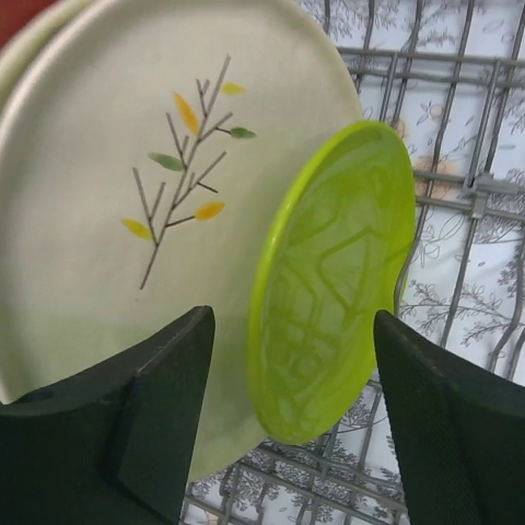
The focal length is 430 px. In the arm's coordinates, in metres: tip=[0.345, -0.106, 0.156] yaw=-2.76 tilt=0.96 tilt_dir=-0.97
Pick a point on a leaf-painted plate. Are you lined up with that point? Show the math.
Leaf-painted plate: pixel (153, 141)
Spot straight below the gripper: (334, 309)
Error right in the picture ≈ -0.042 m
Error up in the picture ≈ 0.060 m
Picture right, in the arm's axes = (cos(yaw), sin(yaw)) = (cos(-2.76), sin(-2.76)) = (-0.928, -0.372)
Picture up, in the arm's axes = (-sin(yaw), cos(yaw)) = (0.372, -0.928)
Move = error right × picture right + error up × picture up = -0.042 × (-0.928, -0.372) + 0.060 × (0.372, -0.928) = (0.061, -0.040) m
New position = tip + move = (0.345, -0.106) + (0.061, -0.040) = (0.406, -0.146) m
Length of the move = √(0.061² + (-0.040)²) = 0.073 m
Lined up (within 0.02 m)? 0.073 ≥ 0.02, so no
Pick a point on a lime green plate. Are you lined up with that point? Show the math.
Lime green plate: pixel (294, 350)
Spot straight below the gripper: (334, 309)
Error right in the picture ≈ -0.013 m
Error up in the picture ≈ -0.019 m
Picture right, in the arm's axes = (cos(yaw), sin(yaw)) = (cos(-2.76), sin(-2.76)) = (-0.928, -0.372)
Picture up, in the arm's axes = (-sin(yaw), cos(yaw)) = (0.372, -0.928)
Move = error right × picture right + error up × picture up = -0.013 × (-0.928, -0.372) + (-0.019) × (0.372, -0.928) = (0.005, 0.022) m
New position = tip + move = (0.345, -0.106) + (0.005, 0.022) = (0.350, -0.084) m
Length of the move = √(0.005² + 0.022²) = 0.023 m
Lined up (within 0.02 m)? 0.023 ≥ 0.02, so no
